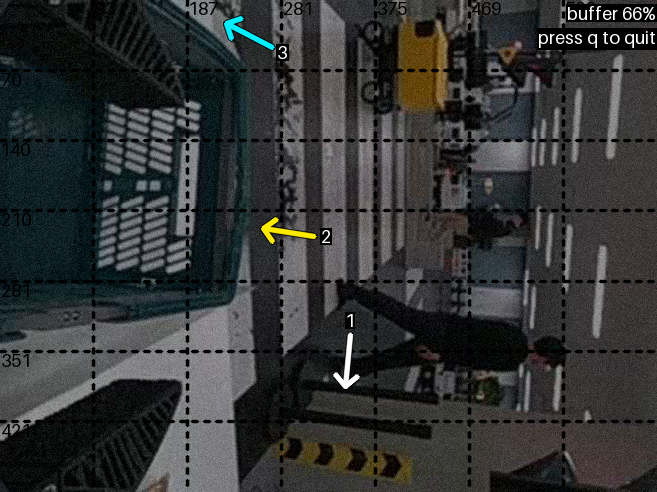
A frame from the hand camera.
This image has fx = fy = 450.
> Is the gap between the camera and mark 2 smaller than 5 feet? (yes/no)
no
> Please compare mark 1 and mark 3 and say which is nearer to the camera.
mark 3
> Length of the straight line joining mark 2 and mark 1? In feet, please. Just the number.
3.9
